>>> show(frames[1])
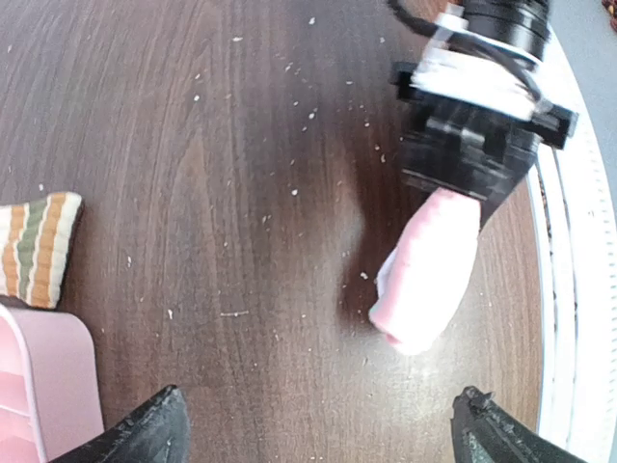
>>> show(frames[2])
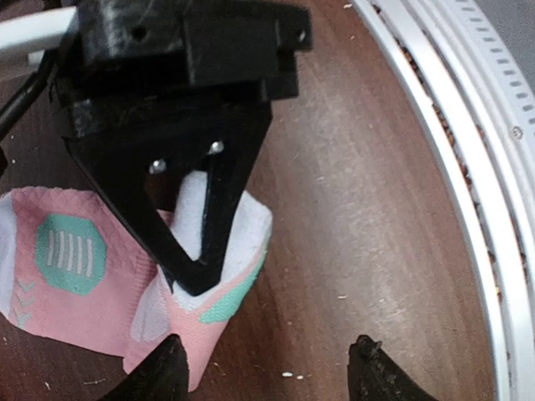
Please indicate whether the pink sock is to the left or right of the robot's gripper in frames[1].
right
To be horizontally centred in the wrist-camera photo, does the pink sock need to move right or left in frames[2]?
right
